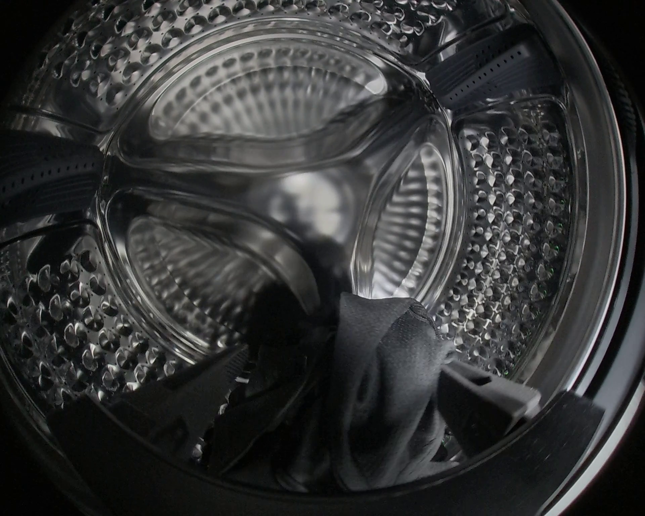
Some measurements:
- Determine whether the spot at pixel (x=318, y=159) or the spot at pixel (x=295, y=271) is closer to the camera.
- the spot at pixel (x=318, y=159)
- Determine whether the spot at pixel (x=278, y=269) or the spot at pixel (x=270, y=148) is closer to the camera.
- the spot at pixel (x=270, y=148)
- Determine the distance from the spot at pixel (x=295, y=271) to the spot at pixel (x=270, y=148). No need to be exact. Say it as you would aloud.
- one hundred twenty-seven millimetres
- Could you work out the distance between the spot at pixel (x=291, y=163) and the spot at pixel (x=318, y=159)? No need to be exact. Say it as you would aloud.
- twenty-eight millimetres
